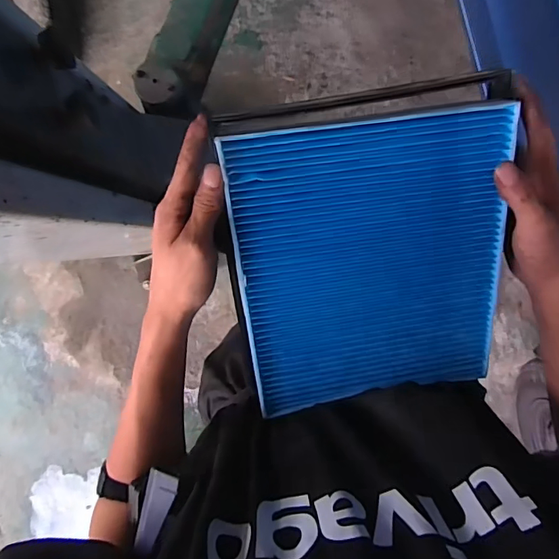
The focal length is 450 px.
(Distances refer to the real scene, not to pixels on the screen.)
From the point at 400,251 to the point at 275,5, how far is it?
1.289m

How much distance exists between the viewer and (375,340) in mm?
398

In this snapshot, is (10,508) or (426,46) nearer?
(426,46)

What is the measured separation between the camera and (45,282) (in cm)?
145.5

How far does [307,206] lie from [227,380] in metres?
0.239

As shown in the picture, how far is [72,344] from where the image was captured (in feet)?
4.915

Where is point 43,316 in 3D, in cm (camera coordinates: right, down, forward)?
(-77.9, 12.2, 148.5)

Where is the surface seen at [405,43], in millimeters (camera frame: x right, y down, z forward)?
(393, -738, 1408)

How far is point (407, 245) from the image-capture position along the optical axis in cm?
37.0

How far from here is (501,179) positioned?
30.6 centimetres

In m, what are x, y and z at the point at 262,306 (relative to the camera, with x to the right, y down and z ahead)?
(-0.014, 0.022, 0.368)

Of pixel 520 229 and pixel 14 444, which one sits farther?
pixel 14 444

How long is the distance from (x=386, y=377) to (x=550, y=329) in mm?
140

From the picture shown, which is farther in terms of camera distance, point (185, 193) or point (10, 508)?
point (10, 508)

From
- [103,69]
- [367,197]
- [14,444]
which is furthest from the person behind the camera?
[14,444]

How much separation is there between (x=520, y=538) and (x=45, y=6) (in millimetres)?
1491

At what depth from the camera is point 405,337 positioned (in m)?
0.397

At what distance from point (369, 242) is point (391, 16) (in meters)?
1.324

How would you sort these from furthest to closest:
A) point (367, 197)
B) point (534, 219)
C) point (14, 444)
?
1. point (14, 444)
2. point (367, 197)
3. point (534, 219)

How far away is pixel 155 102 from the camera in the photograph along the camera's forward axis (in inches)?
34.75

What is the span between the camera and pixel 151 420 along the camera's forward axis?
35.6 centimetres

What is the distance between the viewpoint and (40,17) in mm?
1184

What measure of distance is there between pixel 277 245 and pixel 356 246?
0.216ft
